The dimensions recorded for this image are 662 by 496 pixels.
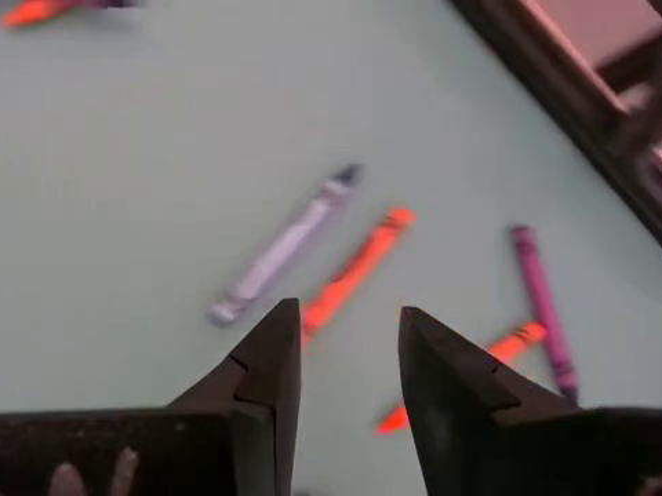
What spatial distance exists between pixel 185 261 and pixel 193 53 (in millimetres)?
97

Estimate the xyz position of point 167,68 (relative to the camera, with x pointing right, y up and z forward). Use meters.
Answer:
(-0.075, 0.082, 0.201)

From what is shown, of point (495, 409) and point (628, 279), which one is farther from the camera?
point (628, 279)

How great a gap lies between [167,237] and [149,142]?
0.043 meters

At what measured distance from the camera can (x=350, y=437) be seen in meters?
0.198

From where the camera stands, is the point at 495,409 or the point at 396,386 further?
the point at 396,386

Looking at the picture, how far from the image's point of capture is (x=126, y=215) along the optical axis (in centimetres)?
18.9

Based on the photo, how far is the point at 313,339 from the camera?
20.0 centimetres

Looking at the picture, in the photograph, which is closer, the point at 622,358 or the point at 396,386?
the point at 396,386

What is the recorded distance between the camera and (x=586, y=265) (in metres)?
0.238

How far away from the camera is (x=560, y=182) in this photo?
9.51 inches

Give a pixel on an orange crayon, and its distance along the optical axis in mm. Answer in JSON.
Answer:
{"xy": [356, 270], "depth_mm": 201}

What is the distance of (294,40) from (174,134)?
0.075m

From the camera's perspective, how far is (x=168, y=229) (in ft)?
0.630

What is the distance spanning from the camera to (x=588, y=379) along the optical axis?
0.229m

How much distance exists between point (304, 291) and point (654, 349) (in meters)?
0.189

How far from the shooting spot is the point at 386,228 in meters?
0.209

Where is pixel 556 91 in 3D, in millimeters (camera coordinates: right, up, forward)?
(118, 82, 240)
